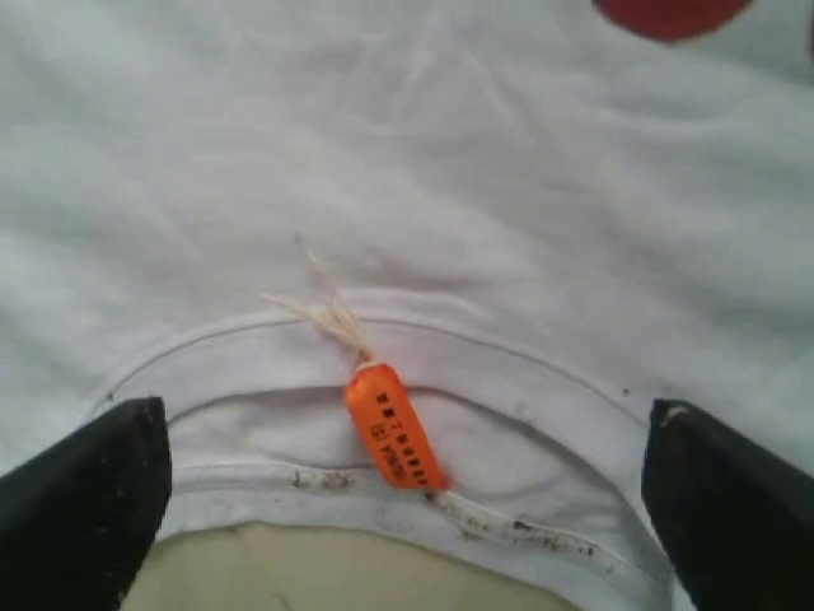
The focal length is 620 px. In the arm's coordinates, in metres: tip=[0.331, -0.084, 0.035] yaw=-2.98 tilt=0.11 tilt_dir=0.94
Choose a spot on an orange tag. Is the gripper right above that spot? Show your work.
Orange tag: pixel (397, 427)
Going straight down, the gripper lands at: (425, 325)
Gap right in the picture ≈ -0.007 m
Gap up in the picture ≈ -0.021 m
Picture right, in the arm's axes = (cos(yaw), sin(yaw)) = (cos(-2.98), sin(-2.98)) = (-0.987, -0.161)
Picture up, in the arm's axes = (-sin(yaw), cos(yaw)) = (0.161, -0.987)
Move = gap right × picture right + gap up × picture up = -0.007 × (-0.987, -0.161) + (-0.021) × (0.161, -0.987) = (0.004, 0.022) m
Target = tip + move = (0.331, -0.084) + (0.004, 0.022) = (0.335, -0.062) m
Distance to move = √(0.004² + 0.022²) = 0.022 m
Lined up (within 0.02 m)? 0.022 ≥ 0.02, so no
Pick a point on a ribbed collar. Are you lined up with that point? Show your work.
Ribbed collar: pixel (255, 359)
Going straight down, the gripper lands at: (425, 325)
Gap right in the picture ≈ -0.046 m
Gap up in the picture ≈ -0.013 m
Picture right, in the arm's axes = (cos(yaw), sin(yaw)) = (cos(-2.98), sin(-2.98)) = (-0.987, -0.161)
Picture up, in the arm's axes = (-sin(yaw), cos(yaw)) = (0.161, -0.987)
Move = gap right × picture right + gap up × picture up = -0.046 × (-0.987, -0.161) + (-0.013) × (0.161, -0.987) = (0.043, 0.020) m
Target = tip + move = (0.331, -0.084) + (0.043, 0.020) = (0.374, -0.064) m
Distance to move = √(0.043² + 0.020²) = 0.047 m
Lined up (within 0.02 m)? 0.047 ≥ 0.02, so no
